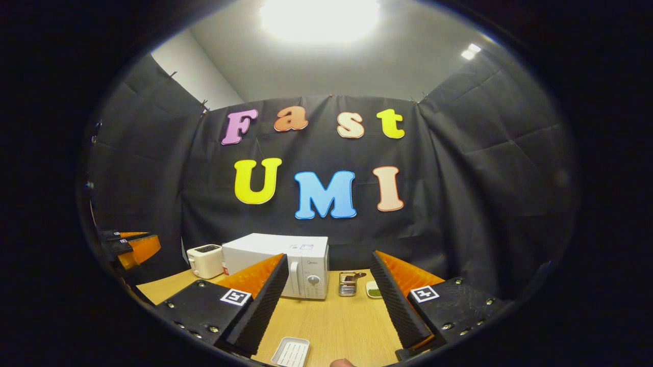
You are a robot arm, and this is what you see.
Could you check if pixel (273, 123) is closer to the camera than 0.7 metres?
No.
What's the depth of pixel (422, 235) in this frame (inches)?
Looks like 32.8 inches.
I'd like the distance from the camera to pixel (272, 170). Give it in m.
The depth is 0.933 metres.
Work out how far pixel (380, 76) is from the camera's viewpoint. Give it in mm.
Close to 1841 millimetres.
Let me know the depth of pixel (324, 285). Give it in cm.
Approximately 48.8 centimetres.
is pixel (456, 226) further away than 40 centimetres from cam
Yes.
